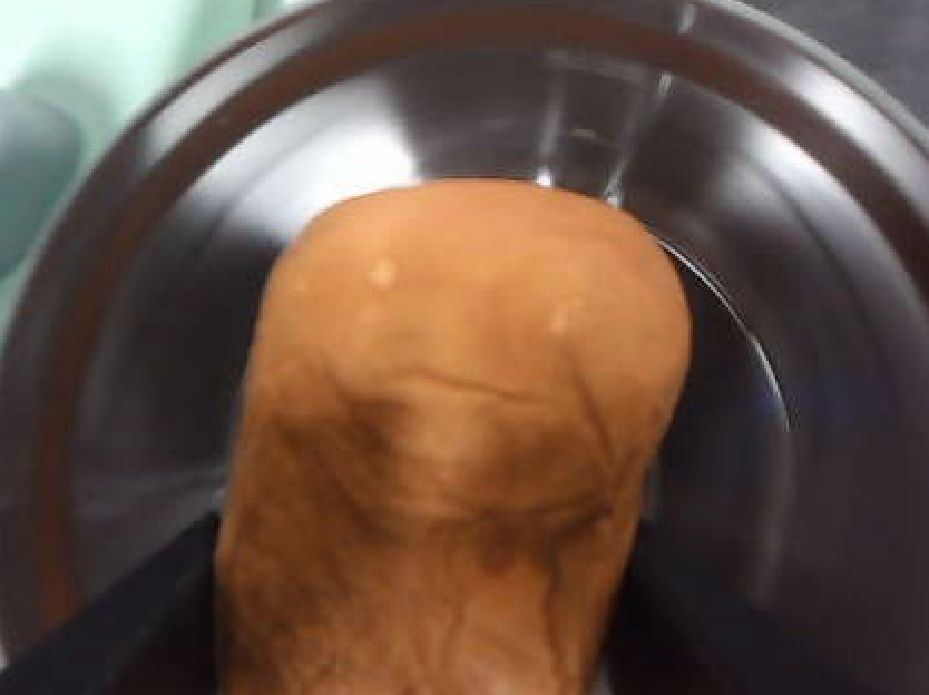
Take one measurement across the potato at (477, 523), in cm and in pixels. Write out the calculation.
Real size ~ 4.3 cm
Opposite edges: (231, 464), (628, 560)
Size in the image = sqrt((628 - 231)**2 + (560 - 464)**2) = 408 px
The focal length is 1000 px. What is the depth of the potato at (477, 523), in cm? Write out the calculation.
Distance from the camera = focal length * real size / size in the image = 1000 * 4.3 / 408 = 10.5 cm
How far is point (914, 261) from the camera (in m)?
0.142
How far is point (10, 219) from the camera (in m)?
0.187
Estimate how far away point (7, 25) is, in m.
0.199
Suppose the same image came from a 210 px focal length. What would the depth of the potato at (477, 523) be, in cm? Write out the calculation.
Distance from the camera = focal length * real size / size in the image = 210 * 4.3 / 408 = 2.2 cm
